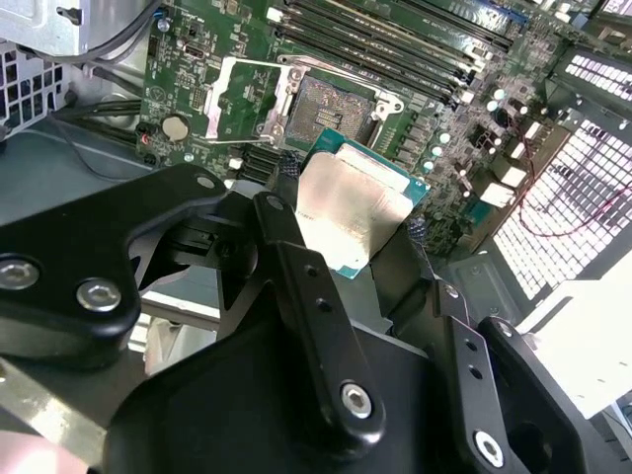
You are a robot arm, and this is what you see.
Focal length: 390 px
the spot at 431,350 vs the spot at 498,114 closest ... The spot at 431,350
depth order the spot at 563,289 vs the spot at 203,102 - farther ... The spot at 203,102
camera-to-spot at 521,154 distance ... 30.8 centimeters
